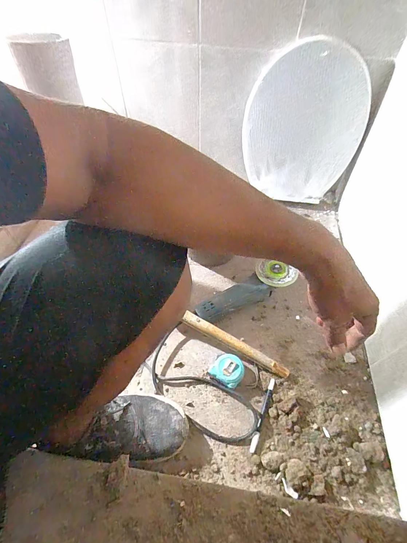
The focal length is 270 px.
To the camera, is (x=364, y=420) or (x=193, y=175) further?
(x=364, y=420)

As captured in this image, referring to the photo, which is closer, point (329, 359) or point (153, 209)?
point (153, 209)

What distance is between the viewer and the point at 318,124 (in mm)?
786

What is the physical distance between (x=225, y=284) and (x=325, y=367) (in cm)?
31.1

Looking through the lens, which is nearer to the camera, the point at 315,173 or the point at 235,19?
the point at 235,19

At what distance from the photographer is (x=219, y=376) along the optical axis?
0.574 m

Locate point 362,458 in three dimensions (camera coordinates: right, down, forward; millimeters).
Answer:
(288, 340, 486)

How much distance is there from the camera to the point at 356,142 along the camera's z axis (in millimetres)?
776

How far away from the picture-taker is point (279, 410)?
1.777 ft

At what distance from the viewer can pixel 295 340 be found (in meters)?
0.639

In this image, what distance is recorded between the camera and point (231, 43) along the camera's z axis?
0.699 metres

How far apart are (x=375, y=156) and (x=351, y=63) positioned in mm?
254

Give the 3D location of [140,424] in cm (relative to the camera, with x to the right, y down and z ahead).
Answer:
(-11.9, 28.9, 50.6)

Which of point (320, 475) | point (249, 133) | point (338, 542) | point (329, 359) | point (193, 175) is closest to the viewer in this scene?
point (193, 175)

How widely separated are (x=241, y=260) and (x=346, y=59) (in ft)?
1.878

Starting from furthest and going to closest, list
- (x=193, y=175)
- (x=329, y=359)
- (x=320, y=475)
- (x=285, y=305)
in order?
(x=285, y=305) > (x=329, y=359) > (x=320, y=475) > (x=193, y=175)

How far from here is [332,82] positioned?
714 millimetres

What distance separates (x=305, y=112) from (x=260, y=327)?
0.627 m

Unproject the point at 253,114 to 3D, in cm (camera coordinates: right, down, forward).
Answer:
(14.9, -47.0, 80.3)

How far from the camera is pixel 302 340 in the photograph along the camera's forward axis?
63.8 cm

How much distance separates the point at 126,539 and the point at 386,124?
3.502 ft

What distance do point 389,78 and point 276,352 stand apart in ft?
2.462

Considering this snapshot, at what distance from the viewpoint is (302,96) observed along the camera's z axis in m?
0.752
